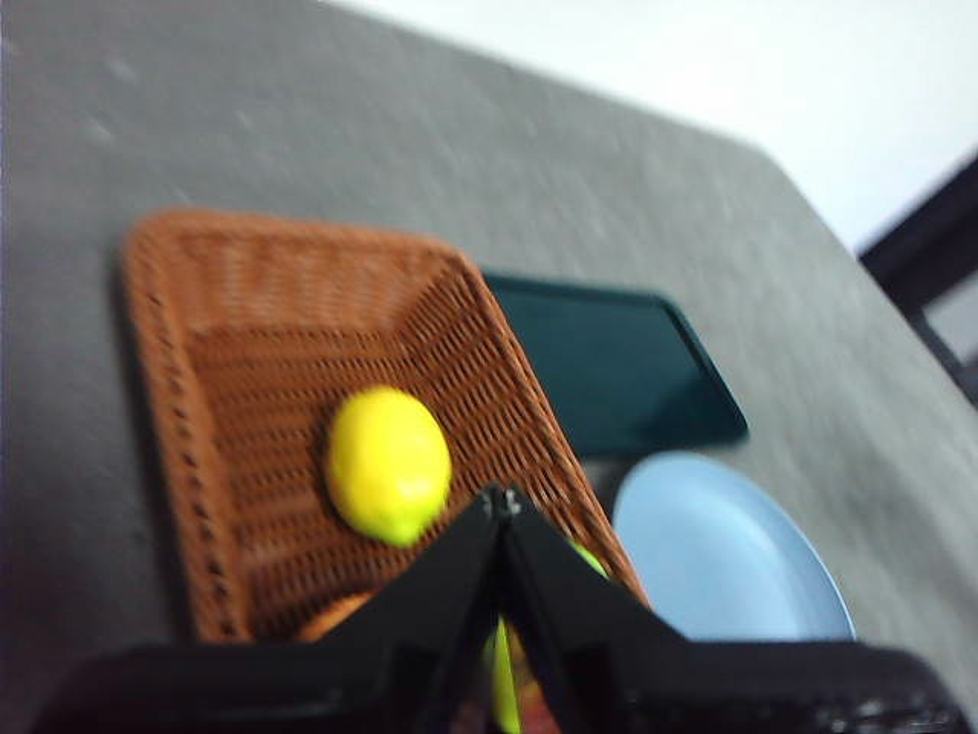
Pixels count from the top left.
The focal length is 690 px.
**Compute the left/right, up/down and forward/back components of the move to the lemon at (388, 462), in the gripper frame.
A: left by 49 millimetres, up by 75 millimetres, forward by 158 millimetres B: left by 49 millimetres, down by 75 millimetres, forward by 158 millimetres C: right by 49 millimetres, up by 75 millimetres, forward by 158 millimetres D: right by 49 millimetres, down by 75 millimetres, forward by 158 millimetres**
B

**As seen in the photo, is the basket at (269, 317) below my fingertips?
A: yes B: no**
B

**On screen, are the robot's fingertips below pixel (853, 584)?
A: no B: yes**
A

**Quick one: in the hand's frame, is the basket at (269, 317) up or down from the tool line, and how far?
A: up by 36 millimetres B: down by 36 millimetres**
B

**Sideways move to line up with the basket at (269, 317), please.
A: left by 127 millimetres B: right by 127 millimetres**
A

